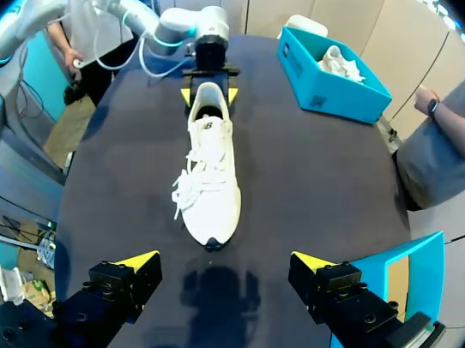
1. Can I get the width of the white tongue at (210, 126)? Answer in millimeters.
Close to 38mm.
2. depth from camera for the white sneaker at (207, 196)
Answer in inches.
It's roughly 10.5in from the lens.
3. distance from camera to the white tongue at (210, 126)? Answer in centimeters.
Looks like 28.8cm.
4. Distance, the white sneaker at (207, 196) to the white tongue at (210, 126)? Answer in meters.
That's roughly 0.118m.
